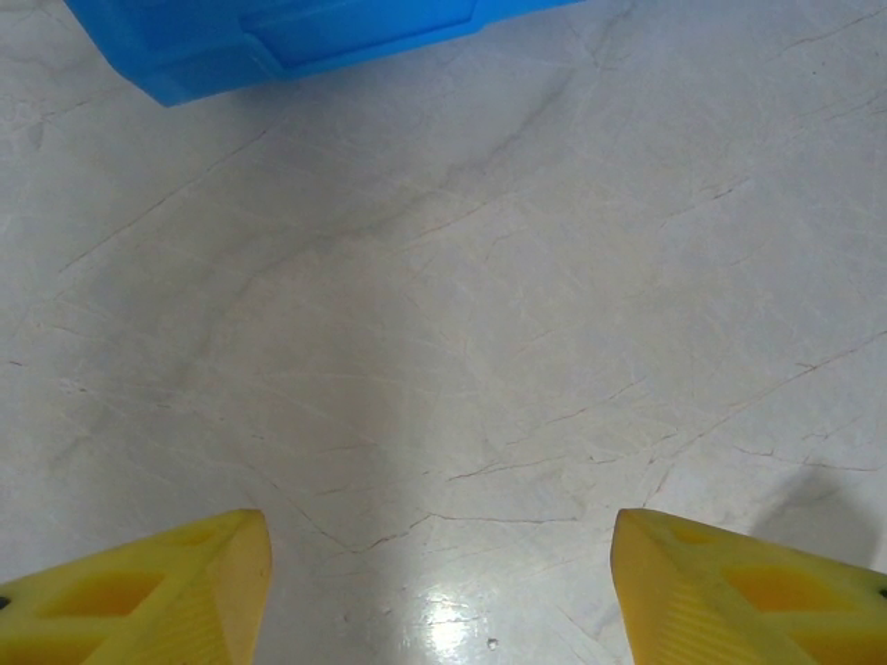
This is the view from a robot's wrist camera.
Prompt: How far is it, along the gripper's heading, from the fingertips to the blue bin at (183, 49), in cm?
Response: 10.7

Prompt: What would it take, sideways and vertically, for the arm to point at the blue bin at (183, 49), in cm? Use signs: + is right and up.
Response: -7.3, 7.8

